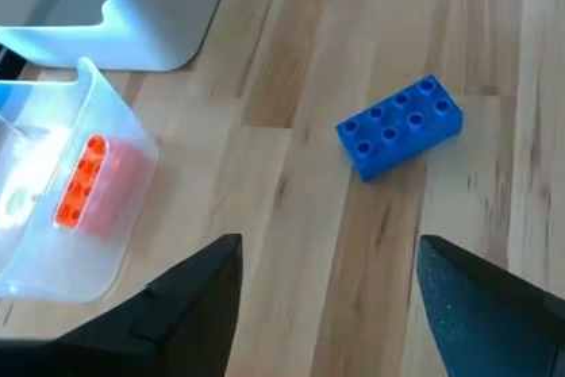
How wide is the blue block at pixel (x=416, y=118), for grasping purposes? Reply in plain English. Around 3.5 centimetres, I'd say.
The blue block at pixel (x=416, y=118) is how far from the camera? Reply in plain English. Its depth is about 24.1 centimetres.
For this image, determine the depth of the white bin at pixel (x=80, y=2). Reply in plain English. 40.0 centimetres, roughly.
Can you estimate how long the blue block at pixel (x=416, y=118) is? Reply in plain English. I'd say 6.3 centimetres.
